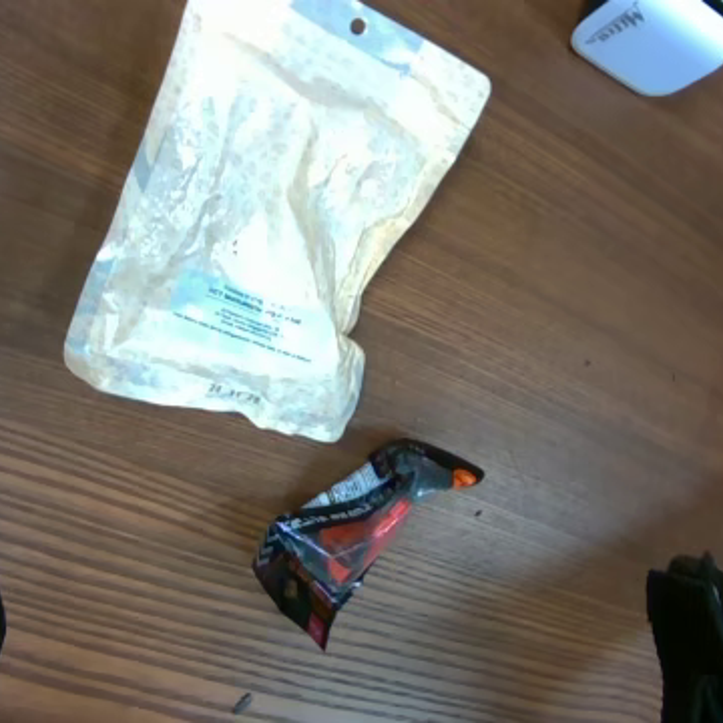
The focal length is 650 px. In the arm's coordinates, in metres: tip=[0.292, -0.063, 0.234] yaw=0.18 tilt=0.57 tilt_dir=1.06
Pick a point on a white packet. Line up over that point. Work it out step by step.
White packet: pixel (316, 113)
Where the gripper would land: (145, 415)
Offset right in the picture ≈ 0.079 m
Offset up in the picture ≈ 0.151 m
Picture right, in the arm's axes = (cos(yaw), sin(yaw)) = (cos(0.18), sin(0.18)) = (0.984, 0.179)
Picture up, in the arm's axes = (-sin(yaw), cos(yaw)) = (-0.179, 0.984)
Move = offset right × picture right + offset up × picture up = 0.079 × (0.984, 0.179) + 0.151 × (-0.179, 0.984) = (0.051, 0.163) m
New position = tip + move = (0.292, -0.063) + (0.051, 0.163) = (0.343, 0.100) m
Distance to move = √(0.051² + 0.163²) = 0.171 m
Already lined up (within 0.02 m)? 0.171 ≥ 0.02, so no
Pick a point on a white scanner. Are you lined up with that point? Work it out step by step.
White scanner: pixel (659, 43)
Where the gripper would land: (145, 415)
Offset right in the picture ≈ 0.293 m
Offset up in the picture ≈ 0.220 m
Picture right, in the arm's axes = (cos(yaw), sin(yaw)) = (cos(0.18), sin(0.18)) = (0.984, 0.179)
Picture up, in the arm's axes = (-sin(yaw), cos(yaw)) = (-0.179, 0.984)
Move = offset right × picture right + offset up × picture up = 0.293 × (0.984, 0.179) + 0.220 × (-0.179, 0.984) = (0.249, 0.269) m
New position = tip + move = (0.292, -0.063) + (0.249, 0.269) = (0.541, 0.206) m
Distance to move = √(0.249² + 0.269²) = 0.367 m
Lined up (within 0.02 m)? 0.367 ≥ 0.02, so no
